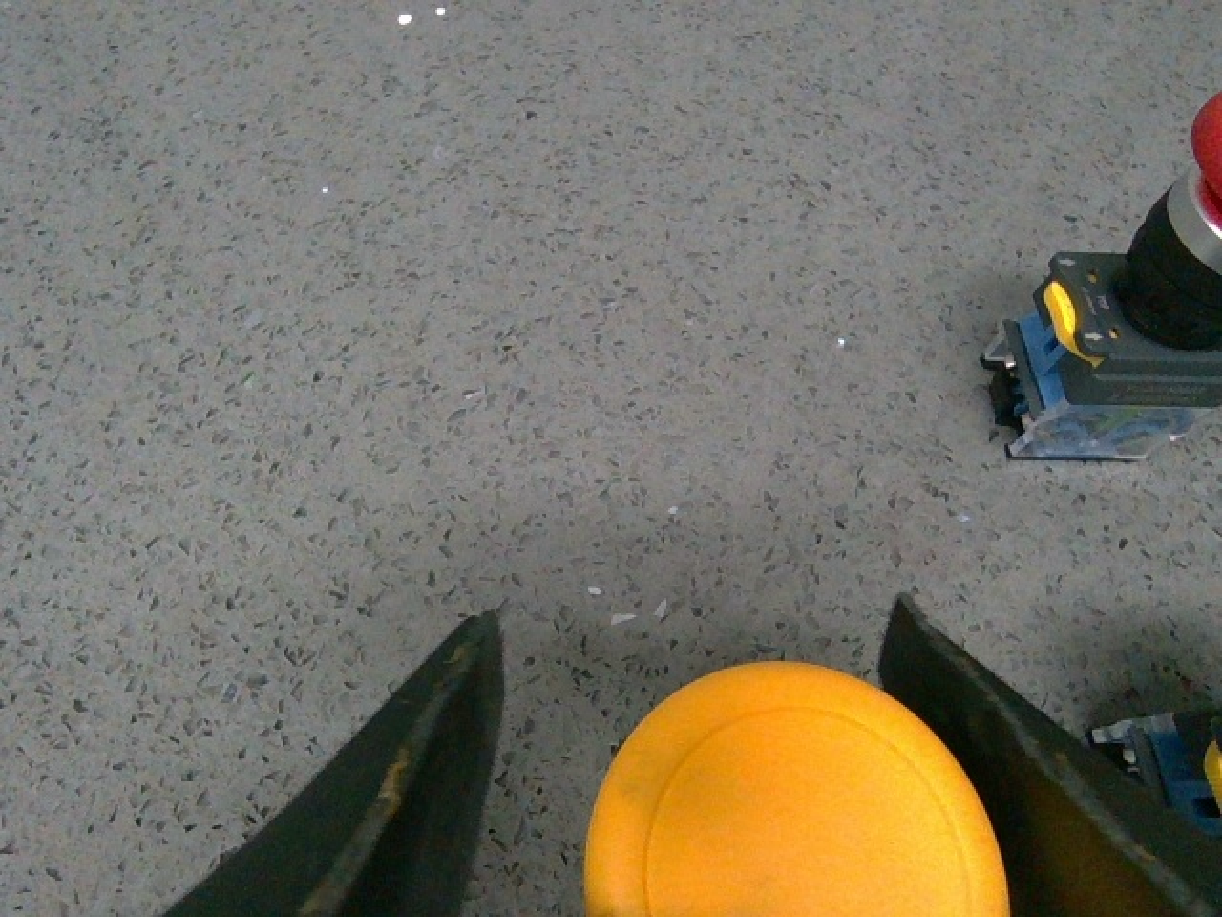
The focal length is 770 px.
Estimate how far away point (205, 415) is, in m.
0.170
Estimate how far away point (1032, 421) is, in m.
0.162
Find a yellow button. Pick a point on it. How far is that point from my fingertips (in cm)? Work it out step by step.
Where the fingertips would meet: at (677, 630), depth ~ 10.2 cm
Yellow button: at (783, 788), depth ~ 6.8 cm
Forward = object depth - fingertip depth = 6.8 - 10.2 = -3.4 cm
Right of the fingertips ~ 0.7 cm
Down from the fingertips ~ 0.7 cm
Total distance = sqrt(forward**2 + right**2 + down**2) = sqrt((-3.4)**2 + 0.7**2 + 0.7**2) = 3.5 cm
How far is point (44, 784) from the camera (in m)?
0.134
